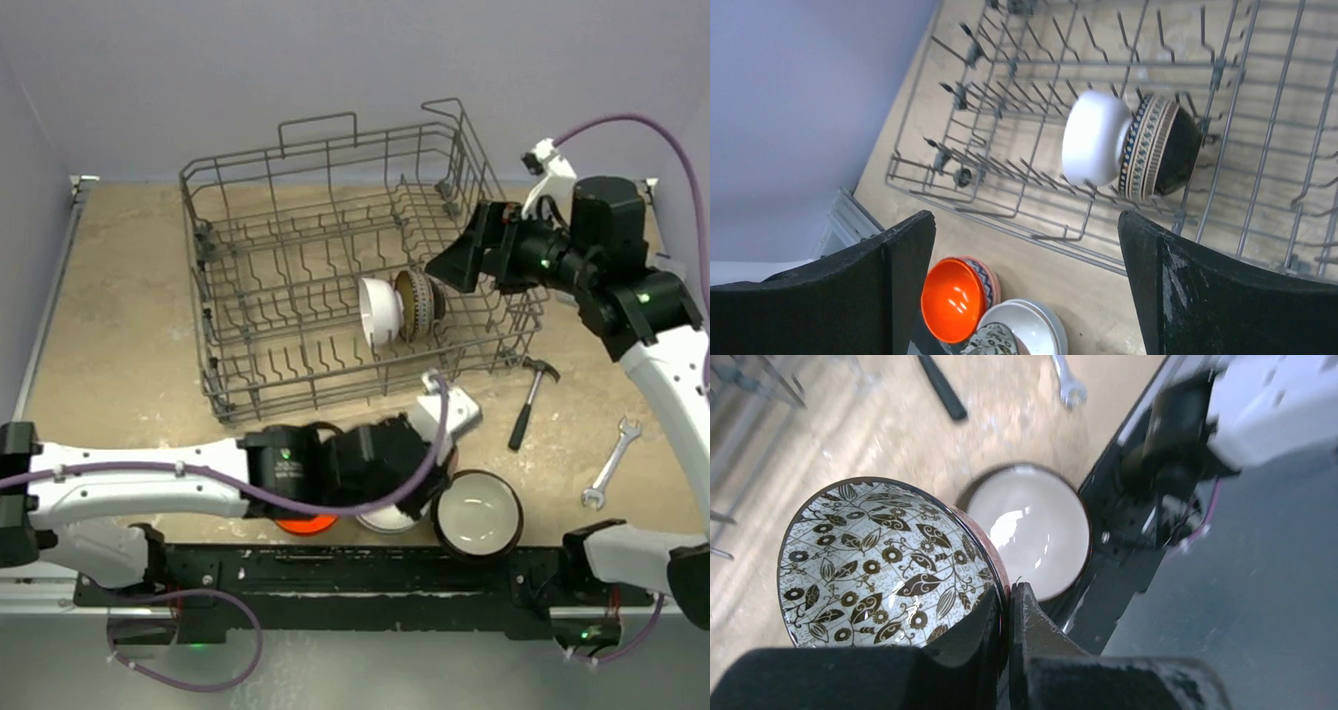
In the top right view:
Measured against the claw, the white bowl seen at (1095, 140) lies right.
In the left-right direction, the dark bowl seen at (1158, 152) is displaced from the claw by 0.116 m right.
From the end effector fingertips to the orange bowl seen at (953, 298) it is 0.385 m.
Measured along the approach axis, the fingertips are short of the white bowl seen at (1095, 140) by 0.149 m.
